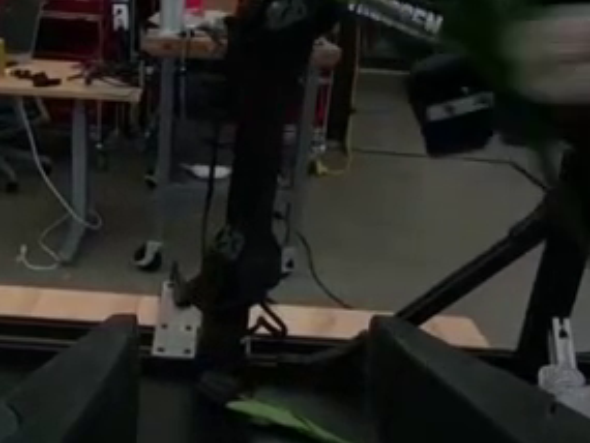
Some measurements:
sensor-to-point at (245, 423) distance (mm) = 702
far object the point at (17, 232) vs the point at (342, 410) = point at (17, 232)
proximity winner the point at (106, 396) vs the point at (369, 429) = point at (106, 396)
